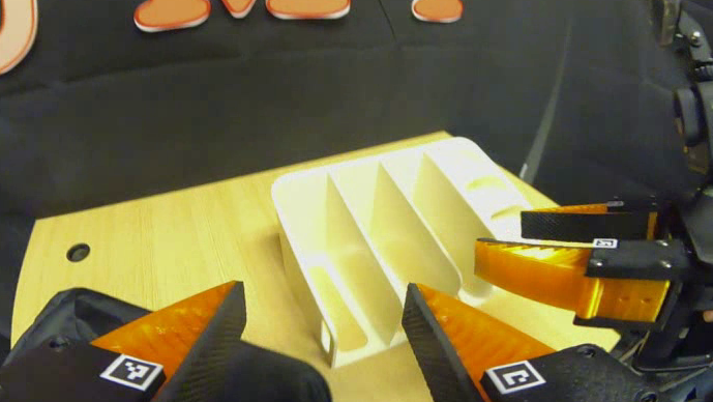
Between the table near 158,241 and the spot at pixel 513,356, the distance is 60.3 centimeters.
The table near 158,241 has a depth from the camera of 52.7 centimeters.
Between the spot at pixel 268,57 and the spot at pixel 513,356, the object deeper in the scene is the spot at pixel 268,57.
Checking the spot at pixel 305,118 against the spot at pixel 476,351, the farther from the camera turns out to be the spot at pixel 305,118.
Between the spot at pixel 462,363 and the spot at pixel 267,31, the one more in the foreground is the spot at pixel 462,363.
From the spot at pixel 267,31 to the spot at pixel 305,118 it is 23.3 centimeters.
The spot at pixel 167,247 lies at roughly 52.1 centimeters from the camera.
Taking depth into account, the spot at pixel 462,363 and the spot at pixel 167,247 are 57.1 centimeters apart.
